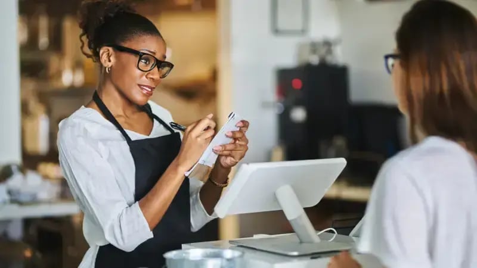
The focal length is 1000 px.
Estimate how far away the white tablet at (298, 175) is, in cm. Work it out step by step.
Opposite edges: (214, 212), (345, 160)
Real size ≈ 30.5 cm
Size in the image = √((345 - 214)² + (212 - 160)²) = 141 px
Distance from the camera = focal length × real size / size in the image = 1000 × 30.5 / 141 = 216.3 cm
